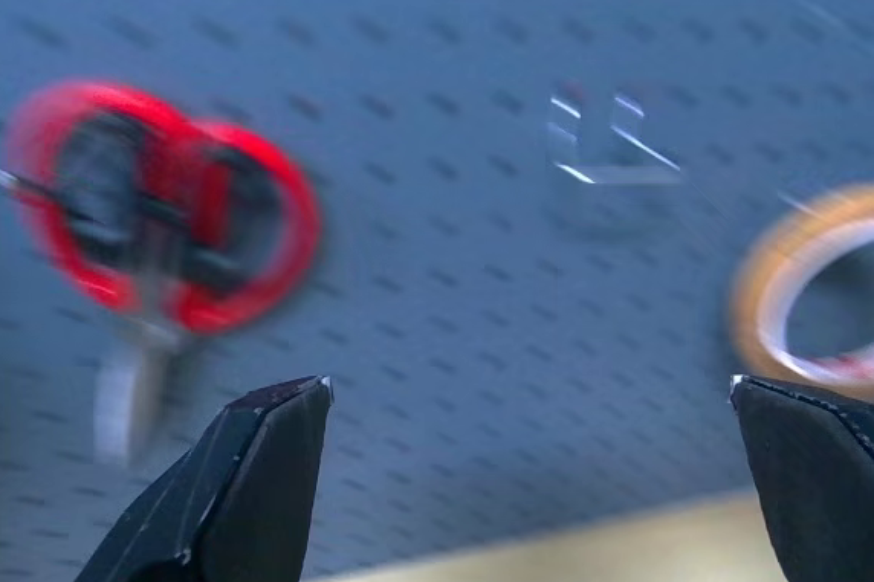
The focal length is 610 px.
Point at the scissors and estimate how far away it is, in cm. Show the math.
Pixel: (207, 234)
Opposite edges: (72, 282), (311, 192)
Apparent size = √((311 - 72)² + (282 - 192)²) = 255 px
True size ≈ 8.4 cm
Distance = focal length × true size / apparent size = 610 × 8.4 / 255 = 20.1 cm
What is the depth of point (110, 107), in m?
0.18
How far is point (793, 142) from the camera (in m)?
0.25
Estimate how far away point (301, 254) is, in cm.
22.4
